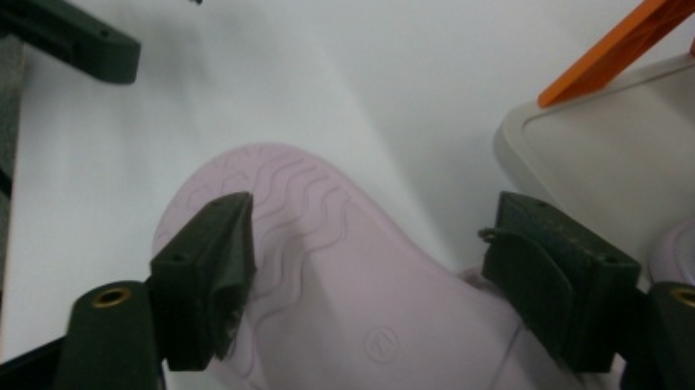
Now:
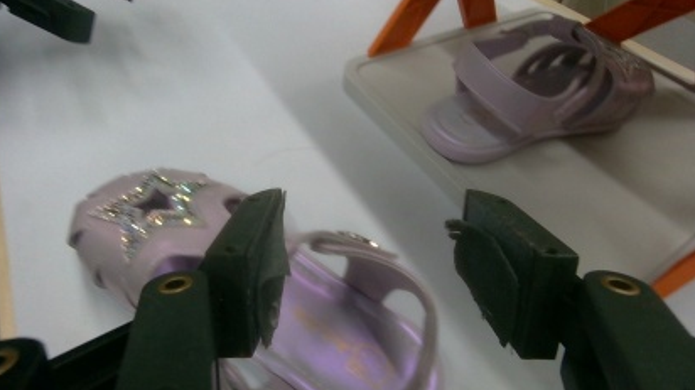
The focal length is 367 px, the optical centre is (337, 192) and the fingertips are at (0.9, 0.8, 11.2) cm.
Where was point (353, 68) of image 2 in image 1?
[517, 126]
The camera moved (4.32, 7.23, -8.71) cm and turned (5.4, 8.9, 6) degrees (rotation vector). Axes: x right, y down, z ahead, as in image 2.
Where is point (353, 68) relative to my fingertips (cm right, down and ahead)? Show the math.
Match in image 1: (517, 126)
Lens distortion: small
Corrected for the turn = (517, 126) rotated by (-5.4, -8.9, -6) degrees = (444, 150)
Parallax in x = 444 − 353 = 91 px
Pixels from centre = 444 − 337 = 107 px
Depth = (focal length × move right − pixels from centre × move ahead) ÷ parallax = (367 × 4.32 − 107 × (-8.71)) ÷ 91 = (1585.44 − (-931.97)) ÷ 91 = 2517.41 ÷ 91 = 27.7 cm
Right of the camera = (x − centre x) × depth ÷ focal length = (353 − 337) × 27.7 ÷ 367 = 1.2 cm
Down from the camera = (y − centre y) × depth ÷ focal length = (68 − 192) × 27.7 ÷ 367 = -9.4 cm
From the fingertips = (right, down, depth) − fingertips = (1.2, -9.4, 27.7) − (0.9, 0.8, 11.2) = (0.3, -10.2, 16.5) cm
Would the fingertips close on that exact spot? no
